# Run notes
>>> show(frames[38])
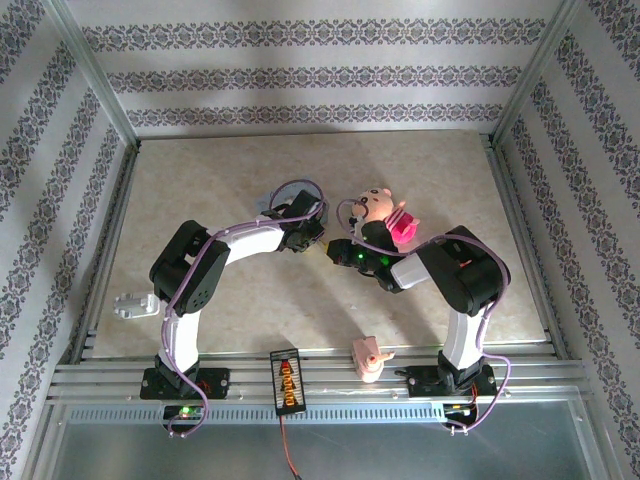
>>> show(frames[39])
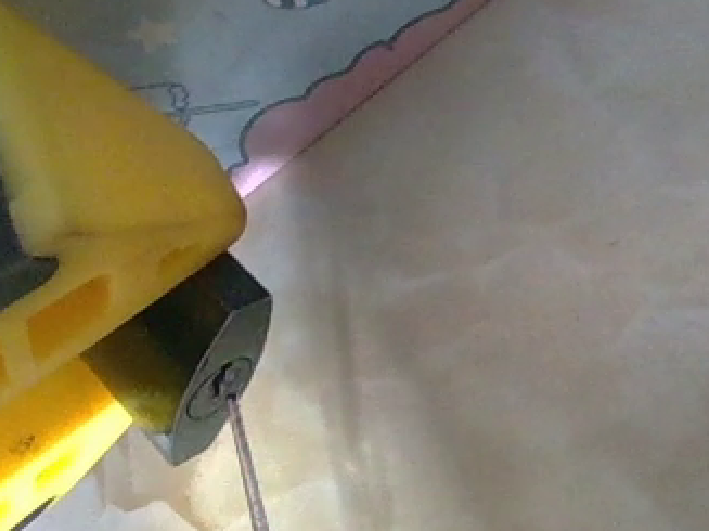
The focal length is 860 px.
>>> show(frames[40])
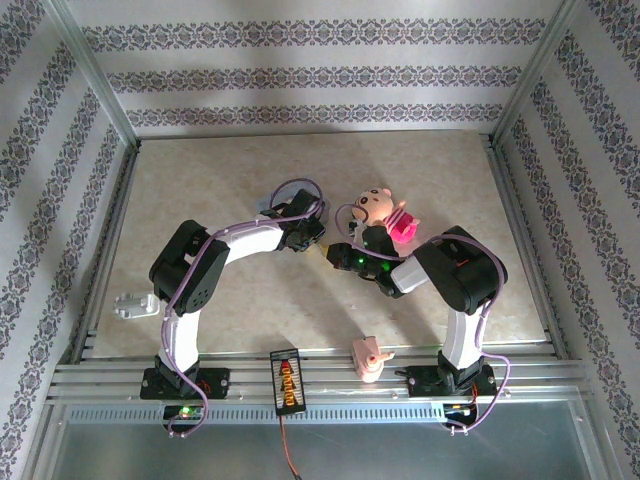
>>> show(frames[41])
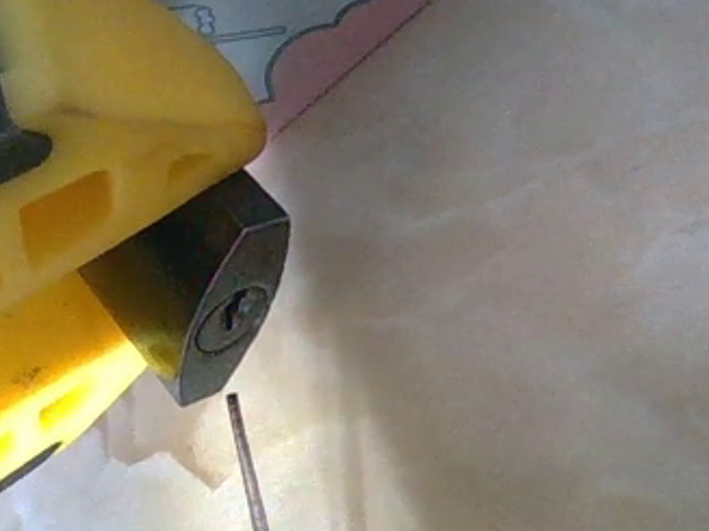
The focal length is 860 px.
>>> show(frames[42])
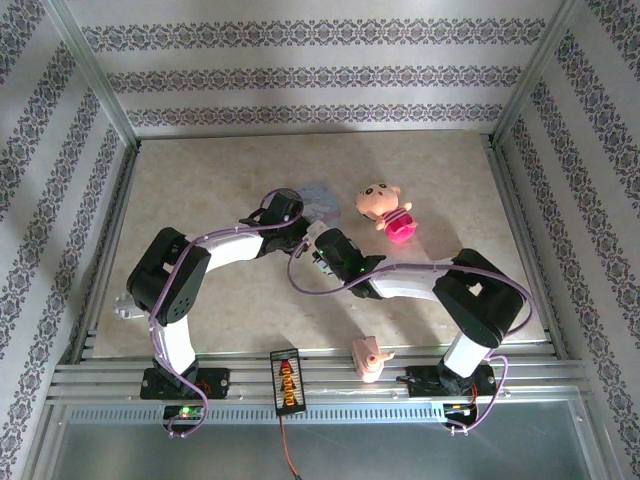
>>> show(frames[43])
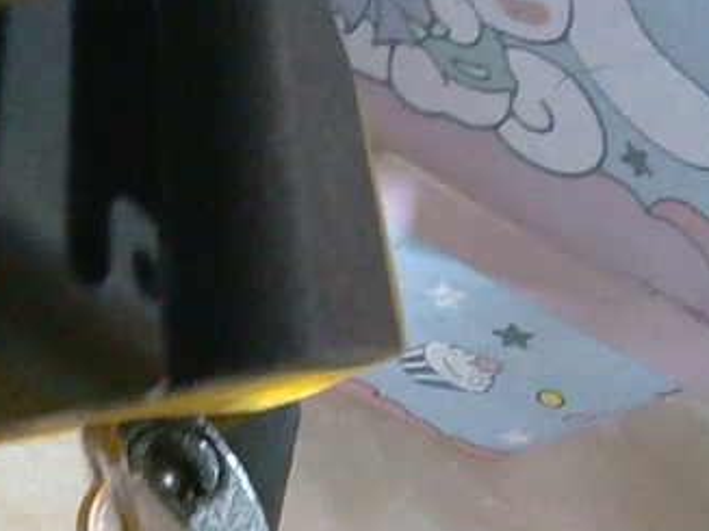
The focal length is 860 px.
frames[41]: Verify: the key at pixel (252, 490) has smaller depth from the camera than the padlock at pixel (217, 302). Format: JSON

{"result": false}

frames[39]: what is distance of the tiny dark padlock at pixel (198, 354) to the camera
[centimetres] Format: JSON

{"result_cm": 10.1}

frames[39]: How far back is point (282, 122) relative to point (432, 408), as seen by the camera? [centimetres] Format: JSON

{"result_cm": 2.1}

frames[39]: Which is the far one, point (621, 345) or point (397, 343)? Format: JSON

{"result": "point (397, 343)"}

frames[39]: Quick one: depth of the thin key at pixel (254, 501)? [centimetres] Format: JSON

{"result_cm": 12.3}

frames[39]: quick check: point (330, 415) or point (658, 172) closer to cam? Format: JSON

{"result": "point (658, 172)"}

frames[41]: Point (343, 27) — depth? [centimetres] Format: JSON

{"result_cm": 13.0}

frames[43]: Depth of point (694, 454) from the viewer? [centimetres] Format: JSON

{"result_cm": 21.4}

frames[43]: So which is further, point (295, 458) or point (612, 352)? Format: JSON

{"result": "point (295, 458)"}

